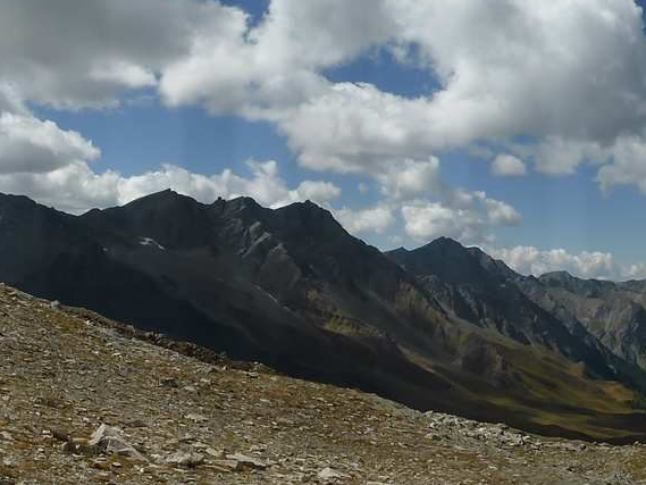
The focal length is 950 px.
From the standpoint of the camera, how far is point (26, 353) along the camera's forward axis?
142ft

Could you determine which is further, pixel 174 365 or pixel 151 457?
pixel 174 365

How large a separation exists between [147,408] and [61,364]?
6569mm

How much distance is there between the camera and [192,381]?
44.8 m

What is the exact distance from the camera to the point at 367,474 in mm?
34079

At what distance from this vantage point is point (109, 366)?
44.6m

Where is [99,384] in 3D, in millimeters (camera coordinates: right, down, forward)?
(-8950, 5918, 40794)

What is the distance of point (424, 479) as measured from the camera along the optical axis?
3500 cm

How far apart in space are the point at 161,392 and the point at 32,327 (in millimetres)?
10156

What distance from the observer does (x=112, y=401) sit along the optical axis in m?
38.4

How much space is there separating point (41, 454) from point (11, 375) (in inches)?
482

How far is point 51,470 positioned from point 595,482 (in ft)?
84.2

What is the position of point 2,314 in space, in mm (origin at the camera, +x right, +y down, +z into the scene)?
(-15527, 3600, 49639)

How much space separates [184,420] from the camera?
123 ft

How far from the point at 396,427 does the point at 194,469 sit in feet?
59.1

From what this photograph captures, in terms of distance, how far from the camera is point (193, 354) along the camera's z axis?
54.1 metres

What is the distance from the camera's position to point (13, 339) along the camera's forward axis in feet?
149

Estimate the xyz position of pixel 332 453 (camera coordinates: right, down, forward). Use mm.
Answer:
(611, 8258, 37188)

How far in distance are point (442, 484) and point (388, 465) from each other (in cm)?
293
